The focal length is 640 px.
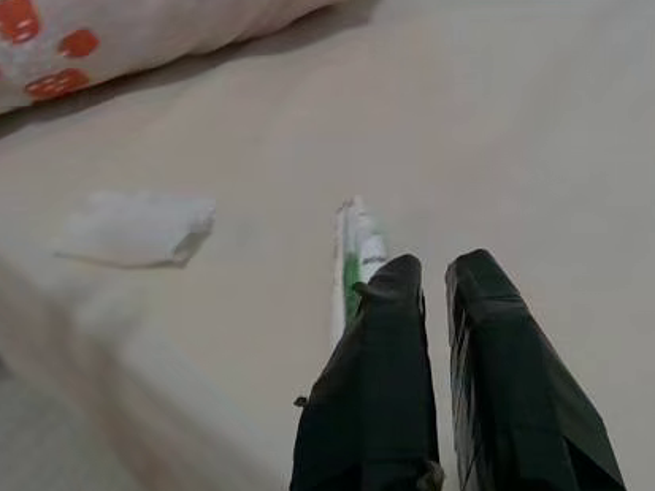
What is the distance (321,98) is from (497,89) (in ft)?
0.397

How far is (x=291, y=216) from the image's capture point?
1.241ft

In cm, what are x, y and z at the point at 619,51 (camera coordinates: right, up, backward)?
(19.1, 12.7, -40.3)

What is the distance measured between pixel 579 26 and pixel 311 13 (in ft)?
0.700

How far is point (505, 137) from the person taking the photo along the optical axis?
377 mm

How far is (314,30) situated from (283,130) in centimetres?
11.9

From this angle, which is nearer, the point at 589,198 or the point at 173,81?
the point at 589,198

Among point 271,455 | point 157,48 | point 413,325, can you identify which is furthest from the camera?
point 157,48

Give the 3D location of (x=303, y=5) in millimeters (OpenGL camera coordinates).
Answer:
(-18, 179, -471)

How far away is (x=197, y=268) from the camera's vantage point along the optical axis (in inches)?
14.67

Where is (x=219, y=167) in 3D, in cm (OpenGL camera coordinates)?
(-7.0, 5.1, -42.4)

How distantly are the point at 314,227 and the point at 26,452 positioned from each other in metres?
0.703

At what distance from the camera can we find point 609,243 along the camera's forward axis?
309 millimetres

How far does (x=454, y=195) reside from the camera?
1.169 ft

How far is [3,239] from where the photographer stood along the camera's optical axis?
17.29 inches

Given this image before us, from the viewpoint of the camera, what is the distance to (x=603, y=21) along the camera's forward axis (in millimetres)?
428

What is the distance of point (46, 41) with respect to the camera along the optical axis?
1.483 feet

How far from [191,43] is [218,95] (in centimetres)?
4.5

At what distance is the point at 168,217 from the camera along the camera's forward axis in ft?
1.313

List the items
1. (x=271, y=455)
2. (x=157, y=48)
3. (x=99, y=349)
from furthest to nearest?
(x=157, y=48) > (x=99, y=349) > (x=271, y=455)

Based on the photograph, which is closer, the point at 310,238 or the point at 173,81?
the point at 310,238

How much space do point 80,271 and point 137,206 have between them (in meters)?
0.051

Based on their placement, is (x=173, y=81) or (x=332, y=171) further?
(x=173, y=81)
